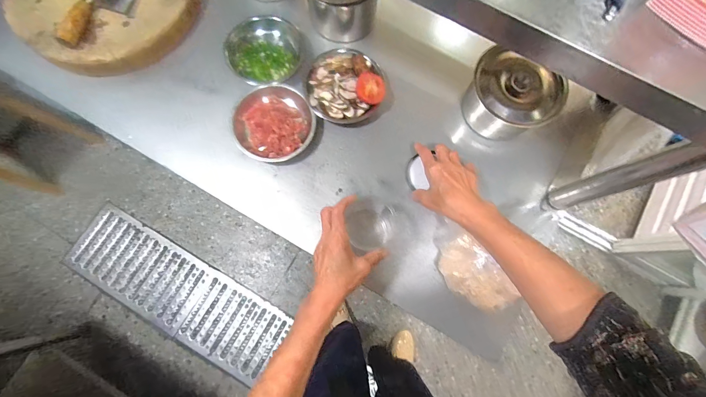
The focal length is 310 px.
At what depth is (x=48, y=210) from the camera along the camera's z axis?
135.4cm

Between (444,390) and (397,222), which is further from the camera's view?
(444,390)

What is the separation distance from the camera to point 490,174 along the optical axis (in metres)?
0.583

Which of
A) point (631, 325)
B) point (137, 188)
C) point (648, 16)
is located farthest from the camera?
point (137, 188)

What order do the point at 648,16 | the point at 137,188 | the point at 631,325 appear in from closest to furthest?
the point at 631,325, the point at 648,16, the point at 137,188

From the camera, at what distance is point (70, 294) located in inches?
53.21

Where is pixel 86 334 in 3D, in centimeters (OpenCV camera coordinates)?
(-108.1, 55.1, 127.6)

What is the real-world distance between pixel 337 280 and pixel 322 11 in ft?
1.598

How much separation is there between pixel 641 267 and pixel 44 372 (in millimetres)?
2323

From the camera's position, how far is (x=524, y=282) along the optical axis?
1.195 feet

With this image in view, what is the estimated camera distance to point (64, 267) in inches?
51.26

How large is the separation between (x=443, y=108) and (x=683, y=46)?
1.123ft

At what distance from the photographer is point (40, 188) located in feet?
4.364

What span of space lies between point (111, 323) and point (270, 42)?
131.4 centimetres

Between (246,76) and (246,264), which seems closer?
(246,76)

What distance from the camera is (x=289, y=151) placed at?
56.5 centimetres

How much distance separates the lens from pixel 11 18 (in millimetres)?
573

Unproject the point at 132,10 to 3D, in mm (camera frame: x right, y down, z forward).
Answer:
(-414, -354, 591)

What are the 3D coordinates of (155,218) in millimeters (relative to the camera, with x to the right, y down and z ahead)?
(-835, 85, 1332)

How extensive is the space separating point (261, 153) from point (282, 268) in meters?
0.831

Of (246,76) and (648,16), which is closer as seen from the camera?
(648,16)

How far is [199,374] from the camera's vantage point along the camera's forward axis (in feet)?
3.963

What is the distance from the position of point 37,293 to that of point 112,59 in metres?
1.294
